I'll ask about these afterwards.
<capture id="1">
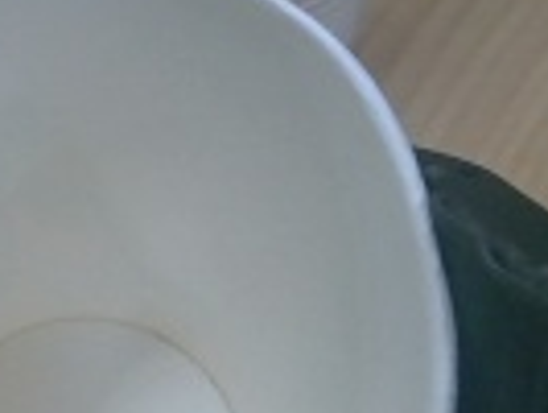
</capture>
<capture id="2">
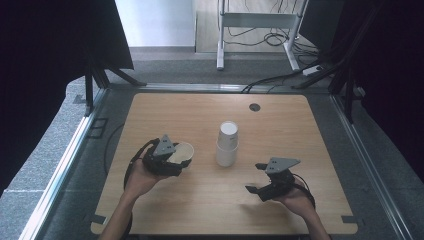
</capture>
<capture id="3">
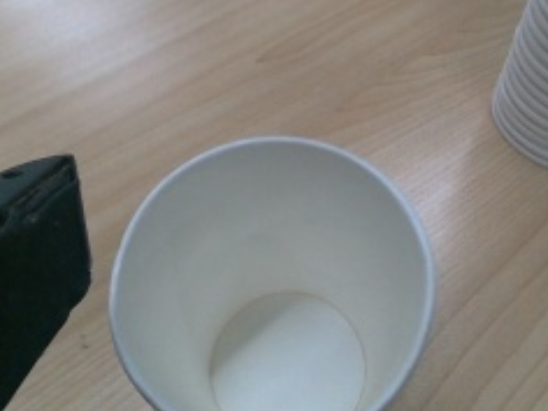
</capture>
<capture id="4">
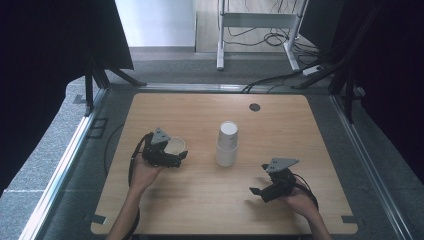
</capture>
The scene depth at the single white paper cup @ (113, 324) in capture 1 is 13.6 centimeters.
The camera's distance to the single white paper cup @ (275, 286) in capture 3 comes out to 18.8 centimeters.
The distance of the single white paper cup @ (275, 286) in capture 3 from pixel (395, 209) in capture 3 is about 7.4 centimeters.
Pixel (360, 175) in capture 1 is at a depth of 10.1 centimeters.
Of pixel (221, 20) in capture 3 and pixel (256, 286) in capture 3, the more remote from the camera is pixel (221, 20) in capture 3.
